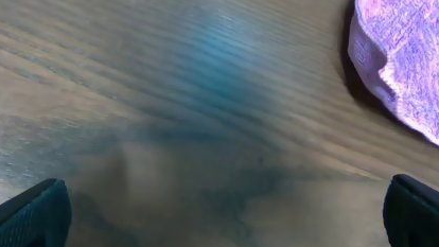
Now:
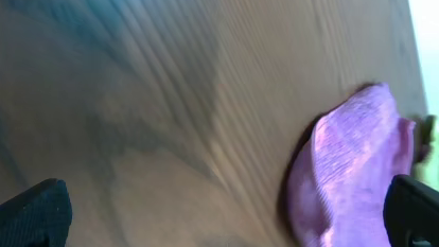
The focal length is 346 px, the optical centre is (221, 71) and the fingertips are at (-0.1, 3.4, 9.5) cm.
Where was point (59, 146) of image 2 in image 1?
[190, 232]
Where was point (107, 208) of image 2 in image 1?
out of view
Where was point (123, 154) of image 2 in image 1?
[245, 207]
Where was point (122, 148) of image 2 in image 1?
[242, 203]
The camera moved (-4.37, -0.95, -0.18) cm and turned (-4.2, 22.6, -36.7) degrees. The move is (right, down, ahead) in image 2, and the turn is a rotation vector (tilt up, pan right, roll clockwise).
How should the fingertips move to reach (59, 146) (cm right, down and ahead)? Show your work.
Match in image 1: (190, 232)
Lens distortion: small
Without the rotation = (190, 232) rotated by (4.2, -22.6, 36.7) degrees = (-50, 125)
Shift in x = -50 - 59 = -109 px
Pixels from centre = -50 - 221 = -271 px
Depth = (focal length * move right - pixels from centre * move ahead) / shift = (346 * (-4.37) - (-271) * (-0.18)) / (-109) = (-1512.02 - 48.78) / (-109) = -1560.8 / (-109) = 14.3 cm
Right of the camera = (x - centre x) * depth / focal length = (59 - 221) * 14.3 / 346 = -6.7 cm
Down from the camera = (y - centre y) * depth / focal length = (146 - 71) * 14.3 / 346 = 3.1 cm
From the fingertips = (right, down, depth) - fingertips = (-6.7, 3.1, 14.3) - (-0.1, 3.4, 9.5) = (-6.6, -0.3, 4.8) cm
Is that point where the fingertips would close? no
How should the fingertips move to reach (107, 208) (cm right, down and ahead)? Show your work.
Match in image 1: out of view, so can't triangulate
Depth ≈ 16.0 cm
Right of the camera = (x - centre x) * depth / focal length = (107 - 221) * 16.0 / 346 = -5.3 cm
Down from the camera = (y - centre y) * depth / focal length = (208 - 71) * 16.0 / 346 = 6.3 cm
From the fingertips = (right, down, depth) - fingertips = (-5.3, 6.3, 16.0) - (-0.1, 3.4, 9.5) = (-5.2, 2.9, 6.5) cm
Is that point where the fingertips would close? no
